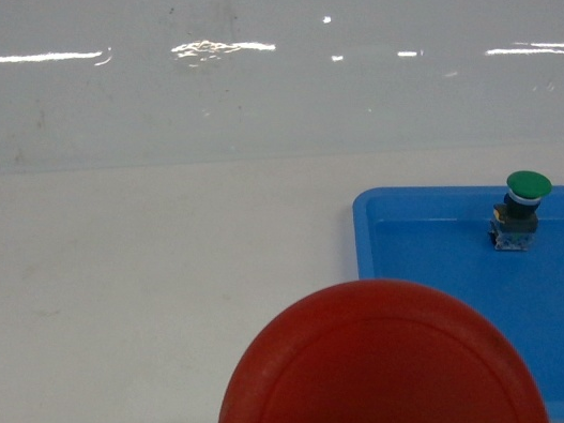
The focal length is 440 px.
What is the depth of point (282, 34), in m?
0.539
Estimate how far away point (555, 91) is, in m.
0.584
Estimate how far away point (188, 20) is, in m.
0.528
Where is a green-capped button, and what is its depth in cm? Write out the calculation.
Location: (528, 184)
Edge pixels: (507, 184), (551, 184)
Size in the image = 551 − 507 = 44 px
Real size ≈ 3.8 cm
Depth = focal length × real size ÷ size in the image = 440 × 3.8 ÷ 44 = 38.0 cm
